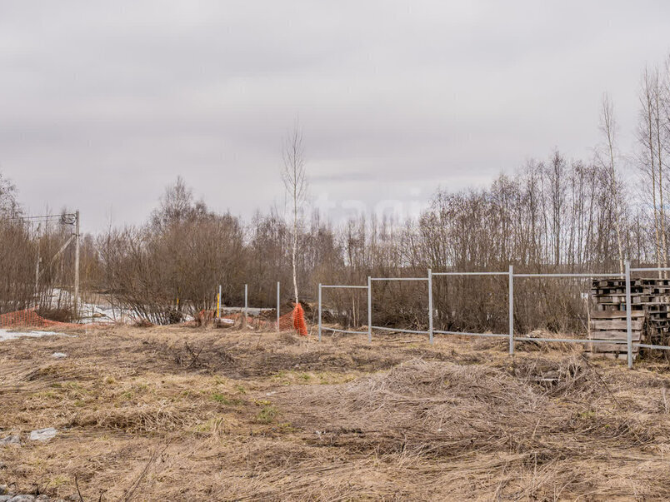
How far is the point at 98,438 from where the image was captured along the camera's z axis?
5.79 meters

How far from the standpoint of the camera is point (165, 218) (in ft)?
173

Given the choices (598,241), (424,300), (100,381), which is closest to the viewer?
(100,381)

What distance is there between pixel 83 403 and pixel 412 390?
396 cm

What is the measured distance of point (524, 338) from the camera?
1116 centimetres

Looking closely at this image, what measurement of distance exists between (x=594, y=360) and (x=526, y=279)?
23.1 ft

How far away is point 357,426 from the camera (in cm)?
590

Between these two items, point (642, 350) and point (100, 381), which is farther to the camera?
point (642, 350)

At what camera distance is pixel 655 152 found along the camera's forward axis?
71.0 ft

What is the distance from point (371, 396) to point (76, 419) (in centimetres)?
326

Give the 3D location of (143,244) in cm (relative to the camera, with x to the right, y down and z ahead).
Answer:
(-764, -26, 2372)

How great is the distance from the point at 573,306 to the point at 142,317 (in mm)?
15693

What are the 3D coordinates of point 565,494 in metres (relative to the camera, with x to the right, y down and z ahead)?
(1.57, 1.67, 3.96)

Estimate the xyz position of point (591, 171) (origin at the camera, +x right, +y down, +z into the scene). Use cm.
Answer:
(1323, -413, 2993)

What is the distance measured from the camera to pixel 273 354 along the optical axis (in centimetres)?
1250

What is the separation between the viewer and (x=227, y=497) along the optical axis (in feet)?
13.3

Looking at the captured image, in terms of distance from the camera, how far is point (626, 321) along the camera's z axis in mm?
11195

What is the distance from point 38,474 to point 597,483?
4214mm

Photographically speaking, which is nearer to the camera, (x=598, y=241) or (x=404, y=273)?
(x=404, y=273)

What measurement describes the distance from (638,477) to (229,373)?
22.4ft

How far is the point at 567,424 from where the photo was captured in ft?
19.0

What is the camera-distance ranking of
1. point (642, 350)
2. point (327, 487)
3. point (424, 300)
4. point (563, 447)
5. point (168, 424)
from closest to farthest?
point (327, 487)
point (563, 447)
point (168, 424)
point (642, 350)
point (424, 300)

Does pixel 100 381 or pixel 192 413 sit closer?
pixel 192 413
